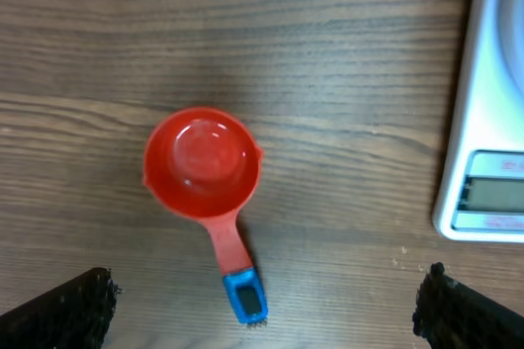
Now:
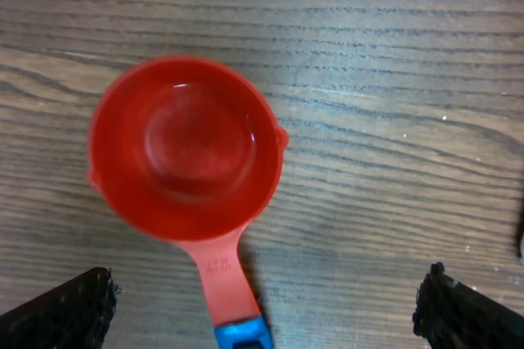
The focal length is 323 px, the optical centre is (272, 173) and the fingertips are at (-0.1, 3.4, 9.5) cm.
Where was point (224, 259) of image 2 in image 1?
[228, 230]
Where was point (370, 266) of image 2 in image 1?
[329, 236]
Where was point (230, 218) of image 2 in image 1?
[230, 204]
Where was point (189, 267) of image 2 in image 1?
[204, 239]
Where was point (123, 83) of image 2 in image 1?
[163, 124]
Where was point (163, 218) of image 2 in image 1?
[188, 204]
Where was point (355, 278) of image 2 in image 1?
[319, 245]
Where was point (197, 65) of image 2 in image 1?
[207, 113]
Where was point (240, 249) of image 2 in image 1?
[238, 225]
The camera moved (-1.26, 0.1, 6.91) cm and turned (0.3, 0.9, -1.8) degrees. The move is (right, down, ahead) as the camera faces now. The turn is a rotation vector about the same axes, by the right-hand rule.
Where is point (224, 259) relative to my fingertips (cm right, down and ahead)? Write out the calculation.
Match in image 1: (228, 230)
Lens distortion: small
Corrected for the turn = (228, 230) rotated by (-0.3, -0.9, 1.8) degrees = (221, 230)
Parallax in y = 230 - 259 = -29 px
Pixels from centre = 230 - 173 = 57 px
Depth = (focal length * move down - pixels from centre * move ahead) / parallax = (323 * 0.1 - 57 * 6.91) / (-29) = (32.3 - 393.87) / (-29) = -361.57 / (-29) = 12.5 cm
Right of the camera = (x - centre x) * depth / focal length = (224 - 272) * 12.5 / 323 = -1.9 cm
Down from the camera = (y - centre y) * depth / focal length = (259 - 173) * 12.5 / 323 = 3.3 cm
Offset = (right, down, depth) - fingertips = (-1.9, 3.3, 12.5) - (-0.1, 3.4, 9.5) = (-1.8, -0.1, 3.0) cm
Between the fingers? no
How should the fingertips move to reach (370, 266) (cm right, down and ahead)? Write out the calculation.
Match in image 1: (329, 236)
Lens distortion: small
Corrected for the turn = (329, 236) rotated by (-0.3, -0.9, 1.8) degrees = (322, 239)
Parallax in x = 322 - 370 = -48 px
Pixels from centre = 322 - 272 = 50 px
Depth = (focal length * move right - pixels from centre * move ahead) / parallax = (323 * (-1.26) - 50 * 6.91) / (-48) = (-406.98 - 345.5) / (-48) = -752.48 / (-48) = 15.7 cm
Right of the camera = (x - centre x) * depth / focal length = (370 - 272) * 15.7 / 323 = 4.8 cm
Down from the camera = (y - centre y) * depth / focal length = (266 - 173) * 15.7 / 323 = 4.5 cm
Offset = (right, down, depth) - fingertips = (4.8, 4.5, 15.7) - (-0.1, 3.4, 9.5) = (4.9, 1.1, 6.2) cm
Between the fingers? no
